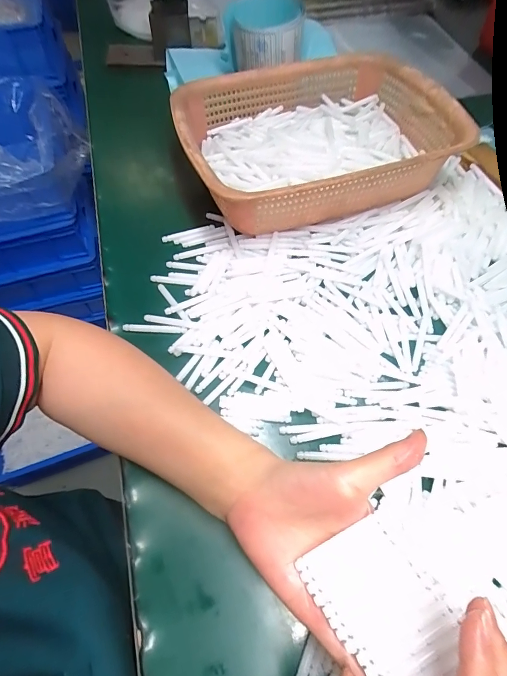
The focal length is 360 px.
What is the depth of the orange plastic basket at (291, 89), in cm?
41.2
